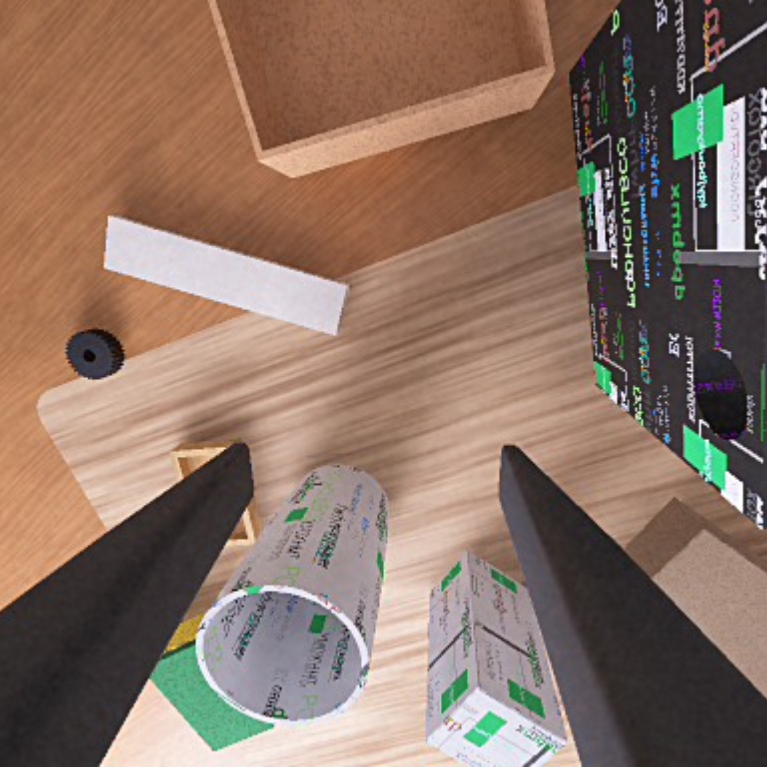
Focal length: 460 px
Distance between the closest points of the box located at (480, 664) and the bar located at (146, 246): 168 millimetres
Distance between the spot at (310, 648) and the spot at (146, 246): 237 millimetres
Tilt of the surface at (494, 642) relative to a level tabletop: 90°
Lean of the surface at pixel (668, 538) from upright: 0°
